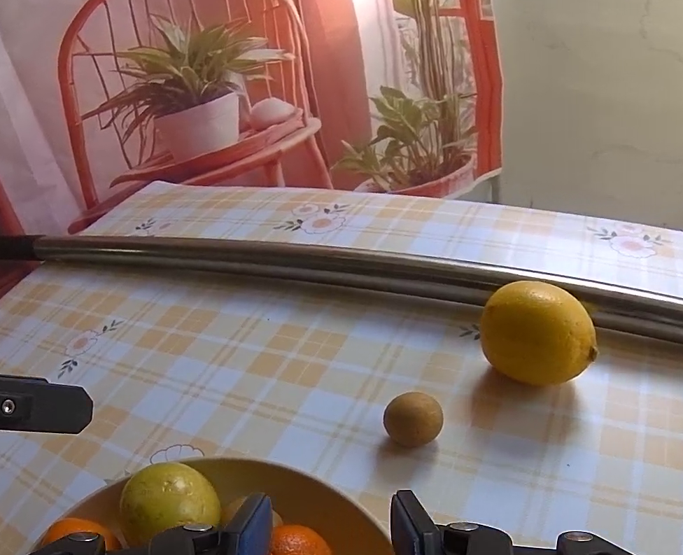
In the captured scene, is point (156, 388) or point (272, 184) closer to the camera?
point (156, 388)

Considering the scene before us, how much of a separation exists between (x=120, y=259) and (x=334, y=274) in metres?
0.23

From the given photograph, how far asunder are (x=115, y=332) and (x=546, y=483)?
32.7cm

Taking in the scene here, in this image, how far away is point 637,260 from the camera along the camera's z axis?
0.36 metres

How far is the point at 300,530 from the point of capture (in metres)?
0.18

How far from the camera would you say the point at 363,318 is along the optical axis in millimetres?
344

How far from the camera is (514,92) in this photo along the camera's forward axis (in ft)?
4.08

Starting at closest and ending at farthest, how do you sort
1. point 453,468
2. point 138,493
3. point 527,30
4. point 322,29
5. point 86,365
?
point 138,493 → point 453,468 → point 86,365 → point 322,29 → point 527,30

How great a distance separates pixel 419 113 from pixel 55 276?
783 millimetres

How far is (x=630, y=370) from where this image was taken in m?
0.27

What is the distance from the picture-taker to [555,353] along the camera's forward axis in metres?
0.24

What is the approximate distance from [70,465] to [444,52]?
1.02 metres

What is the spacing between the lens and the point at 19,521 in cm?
23.9

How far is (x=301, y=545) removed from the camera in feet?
0.58

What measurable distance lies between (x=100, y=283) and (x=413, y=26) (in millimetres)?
793

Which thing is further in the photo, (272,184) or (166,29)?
(272,184)

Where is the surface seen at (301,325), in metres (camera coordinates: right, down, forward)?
(-0.026, 0.032, 0.349)

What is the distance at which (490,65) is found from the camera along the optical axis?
1087mm

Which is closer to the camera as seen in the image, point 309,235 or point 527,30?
point 309,235

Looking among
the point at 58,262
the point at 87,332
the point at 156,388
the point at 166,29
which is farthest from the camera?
the point at 166,29

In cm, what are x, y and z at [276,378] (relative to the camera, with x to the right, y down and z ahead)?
(-3.9, 6.1, 30.9)

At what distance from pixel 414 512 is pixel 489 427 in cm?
15.3

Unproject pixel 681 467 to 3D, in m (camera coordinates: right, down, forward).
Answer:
(0.169, 0.085, 0.205)
